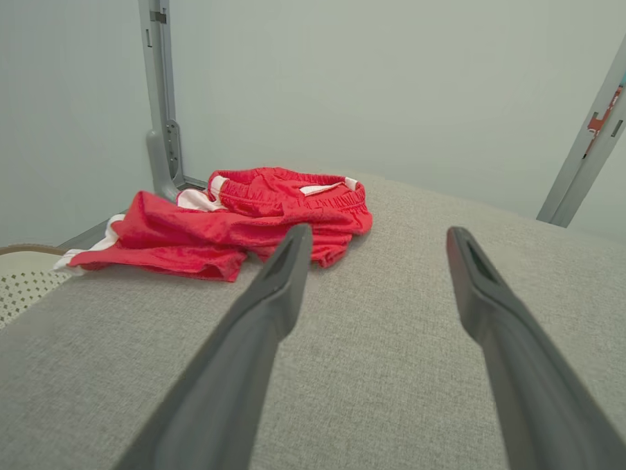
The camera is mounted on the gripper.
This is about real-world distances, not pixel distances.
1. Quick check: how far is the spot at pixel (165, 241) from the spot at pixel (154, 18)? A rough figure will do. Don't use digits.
Seventy centimetres
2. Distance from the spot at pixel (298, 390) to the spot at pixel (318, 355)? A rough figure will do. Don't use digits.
Three centimetres
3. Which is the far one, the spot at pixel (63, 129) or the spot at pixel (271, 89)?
The spot at pixel (271, 89)
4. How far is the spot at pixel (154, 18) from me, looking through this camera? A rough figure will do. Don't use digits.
Seventy-six centimetres
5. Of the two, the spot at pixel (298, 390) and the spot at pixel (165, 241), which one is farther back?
The spot at pixel (165, 241)
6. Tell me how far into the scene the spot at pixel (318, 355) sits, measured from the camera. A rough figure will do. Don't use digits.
Twenty-four centimetres
